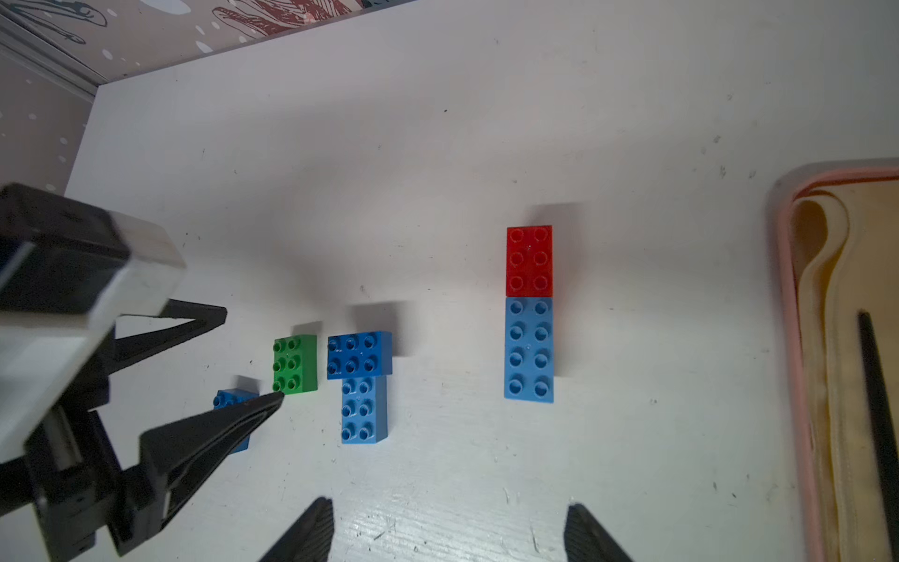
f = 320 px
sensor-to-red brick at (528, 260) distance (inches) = 9
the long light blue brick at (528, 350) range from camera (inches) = 8
